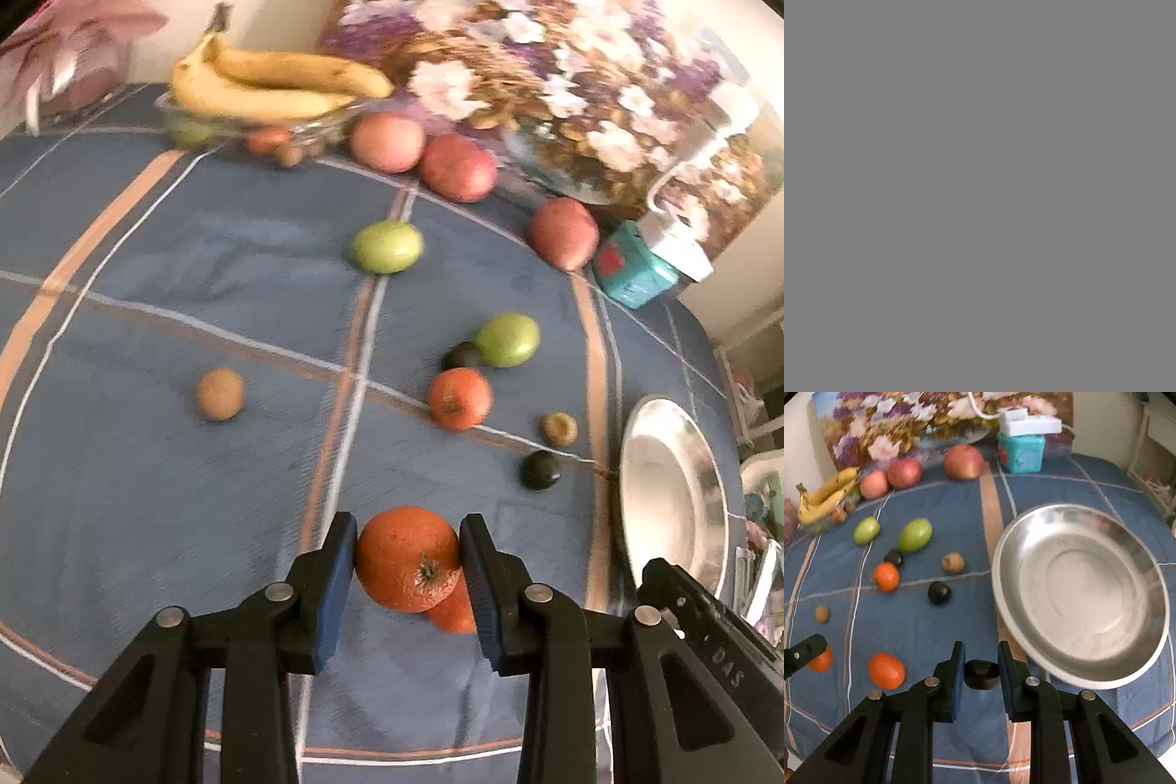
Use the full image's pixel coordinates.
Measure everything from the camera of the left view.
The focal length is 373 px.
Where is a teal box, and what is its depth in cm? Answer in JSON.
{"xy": [633, 274], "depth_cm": 34.9}
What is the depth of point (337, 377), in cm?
21.4
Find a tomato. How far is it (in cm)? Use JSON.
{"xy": [459, 399], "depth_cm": 21.0}
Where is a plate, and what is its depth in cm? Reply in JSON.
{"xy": [670, 501], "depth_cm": 30.5}
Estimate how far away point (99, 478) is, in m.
0.143
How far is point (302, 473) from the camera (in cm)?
18.8
